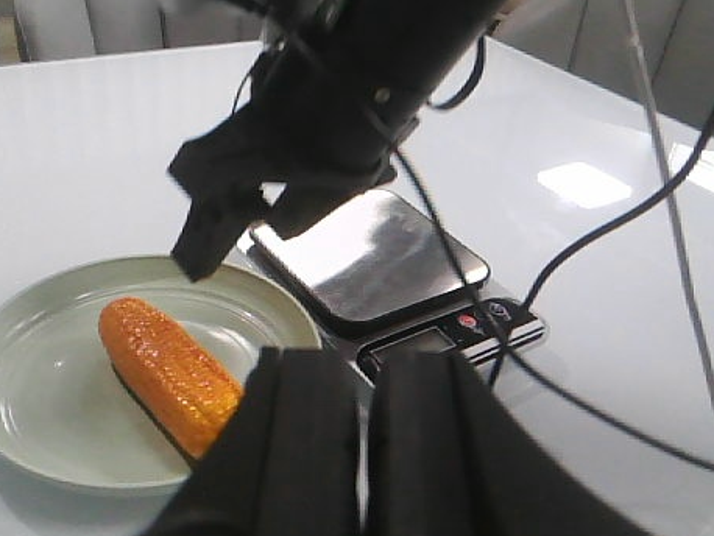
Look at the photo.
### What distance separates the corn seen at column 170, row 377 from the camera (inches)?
16.1 inches

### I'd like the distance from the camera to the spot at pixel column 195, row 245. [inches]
14.1 inches

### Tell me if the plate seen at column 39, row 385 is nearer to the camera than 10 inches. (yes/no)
No

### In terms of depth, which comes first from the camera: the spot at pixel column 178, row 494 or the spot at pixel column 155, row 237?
The spot at pixel column 178, row 494

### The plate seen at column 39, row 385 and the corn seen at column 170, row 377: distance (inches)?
3.4 inches

